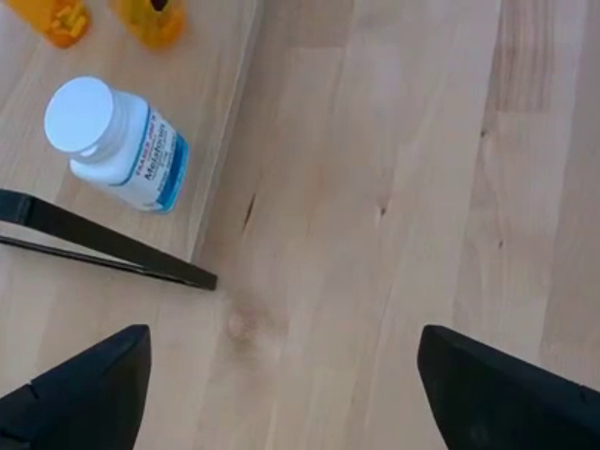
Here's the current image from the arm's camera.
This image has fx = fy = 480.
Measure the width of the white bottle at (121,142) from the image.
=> 0.05 meters
